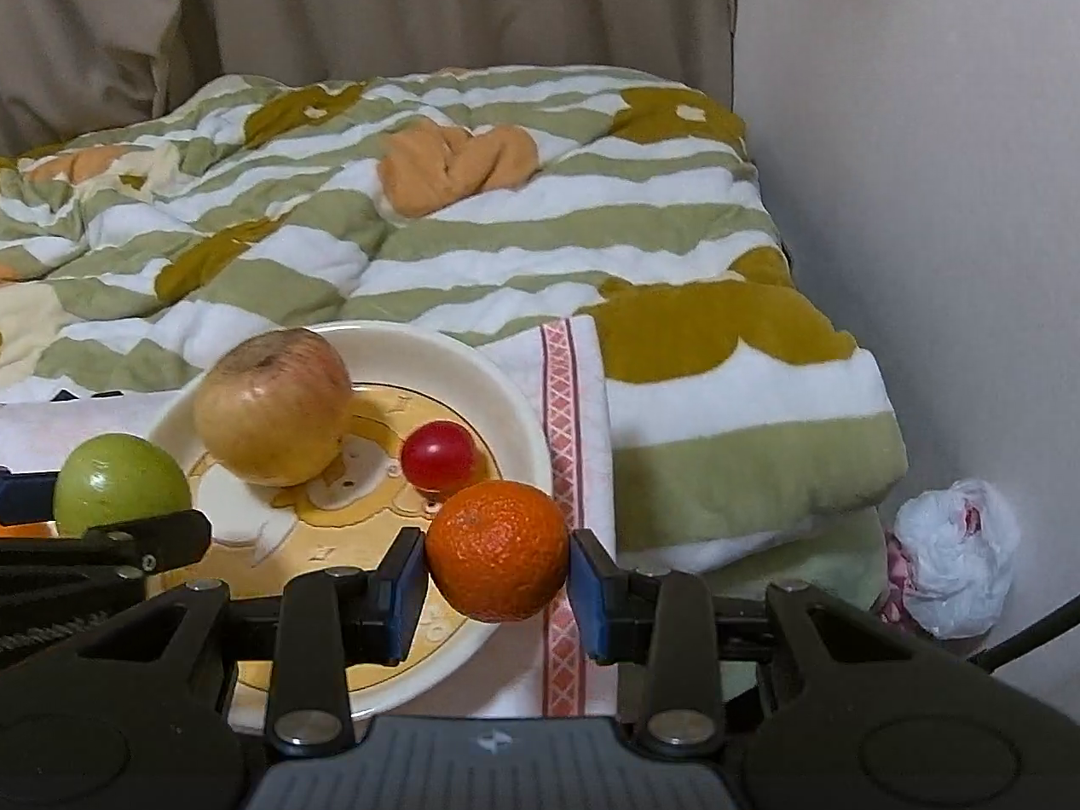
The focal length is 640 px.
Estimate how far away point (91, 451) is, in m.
0.19
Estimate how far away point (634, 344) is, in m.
0.47
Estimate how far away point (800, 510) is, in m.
0.41
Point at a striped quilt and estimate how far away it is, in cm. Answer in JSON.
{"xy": [485, 204], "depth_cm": 79.1}
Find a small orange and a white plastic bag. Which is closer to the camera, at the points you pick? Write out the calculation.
Small orange: at (499, 535), depth ~ 12.9 cm
White plastic bag: at (959, 535), depth ~ 48.6 cm
Compare the depths: 12.9 < 48.6
Closer to the camera: small orange
